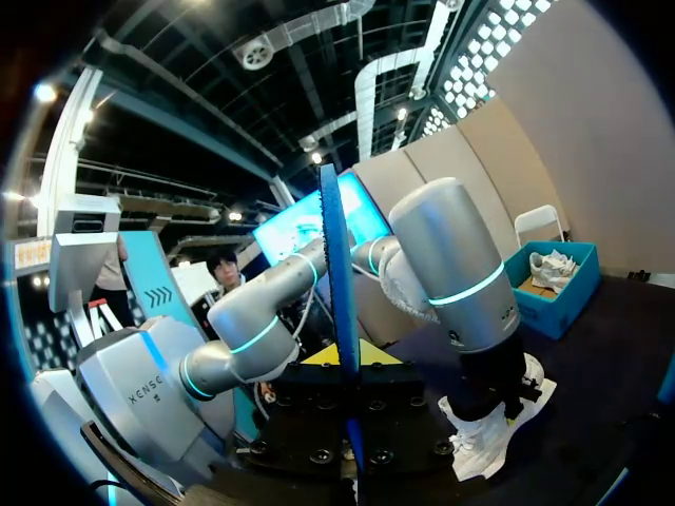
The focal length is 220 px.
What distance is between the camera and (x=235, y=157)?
3947 mm

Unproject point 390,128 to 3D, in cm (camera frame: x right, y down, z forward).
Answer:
(112.5, -388.4, 569.4)

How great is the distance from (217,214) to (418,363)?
231.03 inches

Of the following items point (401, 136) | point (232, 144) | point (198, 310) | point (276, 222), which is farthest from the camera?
point (401, 136)

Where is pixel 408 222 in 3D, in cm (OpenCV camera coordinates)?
(5.5, -3.6, 21.2)

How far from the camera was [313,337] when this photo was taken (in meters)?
2.308

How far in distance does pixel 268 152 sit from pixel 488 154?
4.876 m

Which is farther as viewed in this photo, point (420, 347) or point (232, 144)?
point (232, 144)

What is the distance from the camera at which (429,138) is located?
6.961 feet

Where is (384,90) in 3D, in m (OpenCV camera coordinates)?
(0.781, -4.170, 4.276)

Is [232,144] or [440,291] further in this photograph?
[232,144]

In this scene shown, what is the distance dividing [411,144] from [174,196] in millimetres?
4982

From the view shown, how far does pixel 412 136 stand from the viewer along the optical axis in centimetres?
587.7

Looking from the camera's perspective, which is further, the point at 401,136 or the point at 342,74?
the point at 401,136

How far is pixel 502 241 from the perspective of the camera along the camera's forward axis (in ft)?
7.266

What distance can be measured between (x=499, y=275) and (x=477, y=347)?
79mm

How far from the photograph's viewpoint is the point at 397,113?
4942mm

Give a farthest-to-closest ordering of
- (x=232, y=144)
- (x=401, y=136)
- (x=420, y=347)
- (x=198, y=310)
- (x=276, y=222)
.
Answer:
(x=401, y=136), (x=232, y=144), (x=198, y=310), (x=276, y=222), (x=420, y=347)

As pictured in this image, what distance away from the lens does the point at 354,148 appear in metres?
6.159

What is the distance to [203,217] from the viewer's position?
4782 millimetres

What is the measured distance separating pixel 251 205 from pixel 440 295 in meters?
6.187

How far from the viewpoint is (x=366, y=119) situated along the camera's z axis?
4.707 meters

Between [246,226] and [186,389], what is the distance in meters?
6.205
